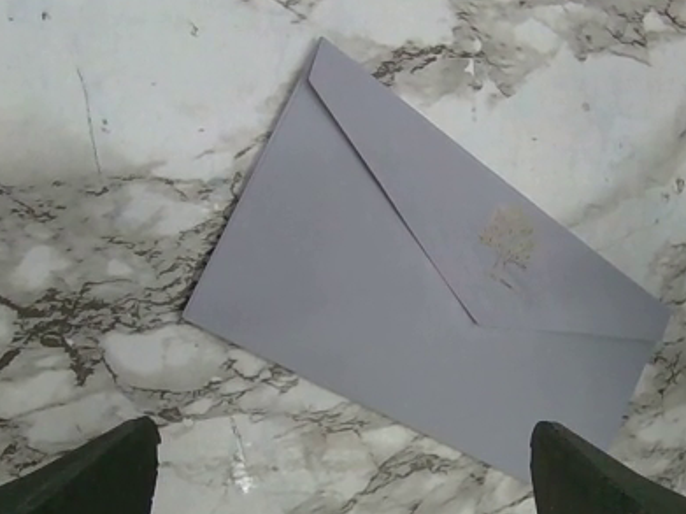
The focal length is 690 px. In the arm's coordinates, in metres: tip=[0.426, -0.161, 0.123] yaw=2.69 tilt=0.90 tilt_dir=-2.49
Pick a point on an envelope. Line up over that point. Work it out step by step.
Envelope: at (378, 267)
Where the gripper would land: (203, 378)
Offset right in the image ≈ 0.068 m
Offset up in the image ≈ 0.040 m
Image right, in the arm's axes = (cos(yaw), sin(yaw)) = (cos(2.69), sin(2.69)) = (-0.900, 0.436)
Image up, in the arm's axes = (-sin(yaw), cos(yaw)) = (-0.436, -0.900)
Move = offset right × image right + offset up × image up = 0.068 × (-0.900, 0.436) + 0.040 × (-0.436, -0.900) = (-0.079, -0.006) m
New position = tip + move = (0.426, -0.161) + (-0.079, -0.006) = (0.347, -0.167) m
Length of the move = √((-0.079)² + (-0.006)²) = 0.079 m
Lined up to begin with (within 0.02 m)? 0.079 ≥ 0.02, so no
